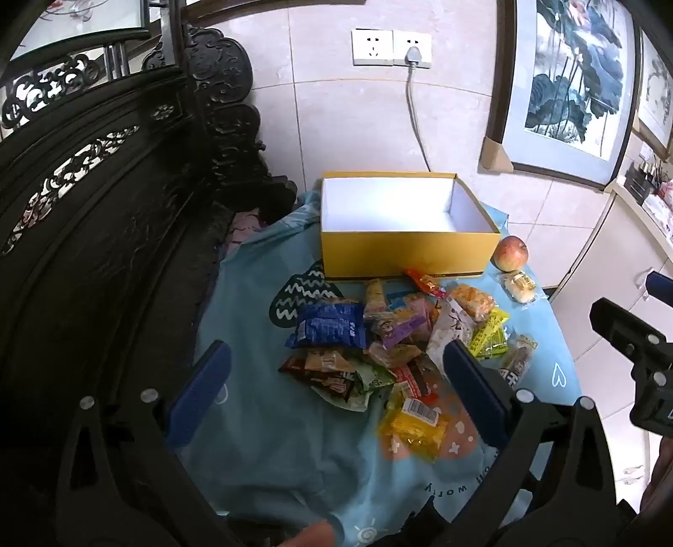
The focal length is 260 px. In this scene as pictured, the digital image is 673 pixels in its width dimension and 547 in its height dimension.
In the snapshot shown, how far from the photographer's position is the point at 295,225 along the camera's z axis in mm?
572

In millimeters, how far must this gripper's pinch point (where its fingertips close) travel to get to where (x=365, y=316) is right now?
245

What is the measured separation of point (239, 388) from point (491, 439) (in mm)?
367

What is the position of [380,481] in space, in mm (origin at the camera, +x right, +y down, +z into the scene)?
(57, 273, 249)

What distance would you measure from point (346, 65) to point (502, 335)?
0.61 meters

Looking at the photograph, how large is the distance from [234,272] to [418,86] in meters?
0.57

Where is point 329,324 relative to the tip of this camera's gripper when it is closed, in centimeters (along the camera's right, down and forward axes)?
(-0.8, 4.0, 22.3)

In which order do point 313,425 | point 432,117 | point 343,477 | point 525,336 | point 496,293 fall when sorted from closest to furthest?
point 343,477, point 313,425, point 525,336, point 496,293, point 432,117

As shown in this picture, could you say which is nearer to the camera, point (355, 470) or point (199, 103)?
point (355, 470)

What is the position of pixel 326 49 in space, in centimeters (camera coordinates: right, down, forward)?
(-1.9, -45.9, 39.5)

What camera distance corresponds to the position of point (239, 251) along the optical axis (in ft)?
1.68

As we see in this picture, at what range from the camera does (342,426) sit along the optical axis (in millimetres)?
308

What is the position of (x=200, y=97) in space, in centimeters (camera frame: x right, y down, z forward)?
(-27.1, -34.4, 38.3)

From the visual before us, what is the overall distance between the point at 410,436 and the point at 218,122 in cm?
63.9

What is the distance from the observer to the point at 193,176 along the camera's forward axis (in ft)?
1.49

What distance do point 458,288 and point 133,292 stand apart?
1.749 feet

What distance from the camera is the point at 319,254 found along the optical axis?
0.54 meters

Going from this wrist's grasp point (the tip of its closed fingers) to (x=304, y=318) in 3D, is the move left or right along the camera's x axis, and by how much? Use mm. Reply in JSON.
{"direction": "left", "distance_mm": 46}

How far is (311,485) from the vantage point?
0.806 ft

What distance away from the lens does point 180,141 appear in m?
0.39

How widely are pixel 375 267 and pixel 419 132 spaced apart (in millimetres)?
361

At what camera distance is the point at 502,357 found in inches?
13.99

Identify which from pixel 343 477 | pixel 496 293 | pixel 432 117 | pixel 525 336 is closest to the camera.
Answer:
pixel 343 477

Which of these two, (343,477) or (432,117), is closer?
(343,477)

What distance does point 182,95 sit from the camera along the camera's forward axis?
14.01 inches

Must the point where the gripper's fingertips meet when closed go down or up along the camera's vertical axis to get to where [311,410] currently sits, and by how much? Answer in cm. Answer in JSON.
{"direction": "down", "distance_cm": 16.4}
